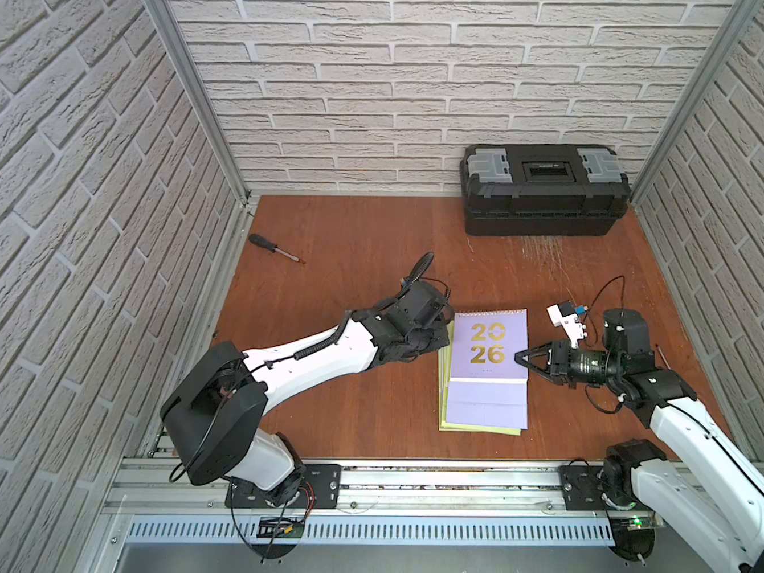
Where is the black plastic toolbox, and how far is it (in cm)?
(509, 189), 101.5 cm
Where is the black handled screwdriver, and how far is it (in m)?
(256, 238), 1.110 m
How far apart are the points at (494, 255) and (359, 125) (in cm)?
49.7
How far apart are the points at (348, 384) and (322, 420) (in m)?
0.085
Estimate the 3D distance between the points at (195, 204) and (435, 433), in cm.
77.5
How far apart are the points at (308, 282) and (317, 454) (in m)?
0.401
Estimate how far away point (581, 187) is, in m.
1.014
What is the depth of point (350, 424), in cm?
83.1
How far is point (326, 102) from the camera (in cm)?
104.7
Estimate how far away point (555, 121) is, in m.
1.092
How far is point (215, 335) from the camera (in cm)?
94.7
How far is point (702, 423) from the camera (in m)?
0.533
